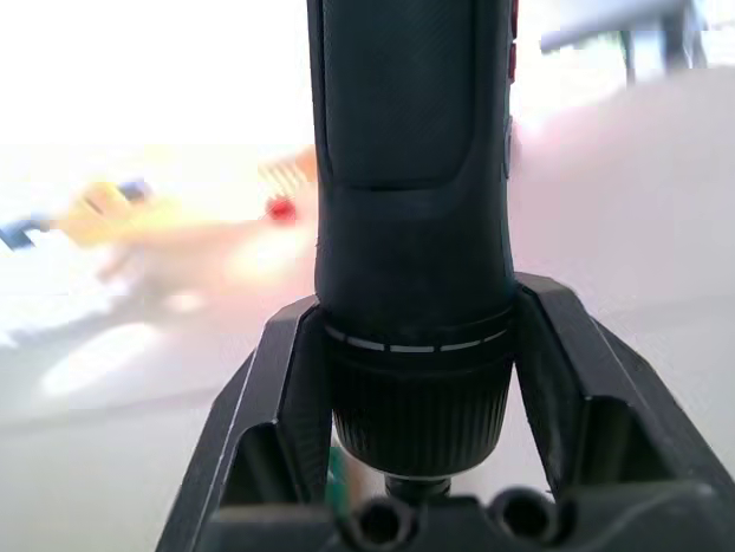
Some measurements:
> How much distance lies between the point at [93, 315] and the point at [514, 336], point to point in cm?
49.7 cm.
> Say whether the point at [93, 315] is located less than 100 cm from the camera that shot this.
Yep.
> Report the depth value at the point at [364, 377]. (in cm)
8.1 cm.
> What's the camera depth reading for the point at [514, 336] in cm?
8.4 cm.
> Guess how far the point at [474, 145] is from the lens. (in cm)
7.1 cm.
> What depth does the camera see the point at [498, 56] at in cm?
6.9 cm.
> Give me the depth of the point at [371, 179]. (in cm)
7.3 cm.
